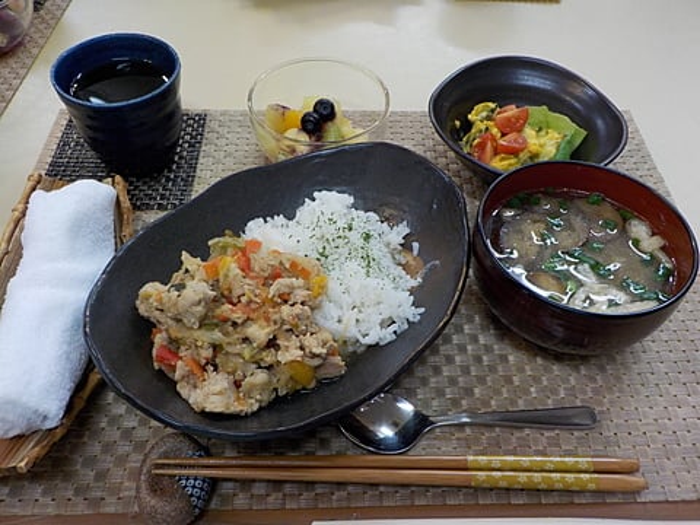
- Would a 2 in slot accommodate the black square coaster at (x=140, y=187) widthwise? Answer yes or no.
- No.
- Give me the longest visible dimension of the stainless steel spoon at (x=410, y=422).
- 5.1 in.
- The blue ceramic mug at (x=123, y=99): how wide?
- 3.6 in.
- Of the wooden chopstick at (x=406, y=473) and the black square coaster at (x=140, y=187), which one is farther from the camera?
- The black square coaster.
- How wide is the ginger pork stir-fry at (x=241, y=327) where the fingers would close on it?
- 3.9 in.
